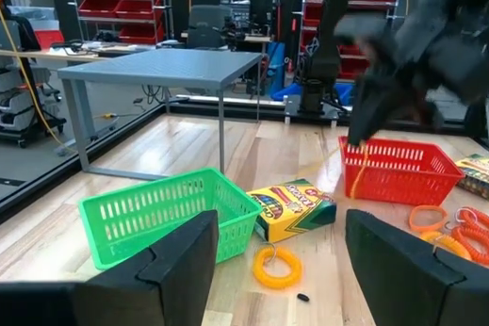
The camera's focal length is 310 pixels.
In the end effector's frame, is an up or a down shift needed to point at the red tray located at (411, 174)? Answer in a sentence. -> In the gripper's own frame, pointing straight at the red tray located at (411, 174) requires the gripper to move down.
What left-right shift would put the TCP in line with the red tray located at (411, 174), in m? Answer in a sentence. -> Compared with the fingertips, the red tray located at (411, 174) sits off to the side by 0.190 metres to the right.
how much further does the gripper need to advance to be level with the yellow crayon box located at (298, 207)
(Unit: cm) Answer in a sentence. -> Looking down the gripper's axis, the fingertips are behind the yellow crayon box located at (298, 207) by 22.6 centimetres.
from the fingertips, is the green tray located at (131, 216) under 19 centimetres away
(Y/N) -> N
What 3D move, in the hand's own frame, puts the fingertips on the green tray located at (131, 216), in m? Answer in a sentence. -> In the end effector's own frame, reaching the green tray located at (131, 216) takes a move of 0.147 metres to the left, 0.103 metres down and 0.200 metres forward.
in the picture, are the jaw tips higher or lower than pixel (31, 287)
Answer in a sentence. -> In the picture, the jaw tips appear higher than pixel (31, 287).
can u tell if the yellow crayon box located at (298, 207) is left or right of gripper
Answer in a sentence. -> The yellow crayon box located at (298, 207) is positioned to the gripper's right.
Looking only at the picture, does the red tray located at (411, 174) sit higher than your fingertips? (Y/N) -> Y.
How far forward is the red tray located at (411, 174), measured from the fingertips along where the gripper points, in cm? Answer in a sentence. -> The forward offset of the red tray located at (411, 174) from the gripper's fingertips along the tool axis is 27.4 centimetres.
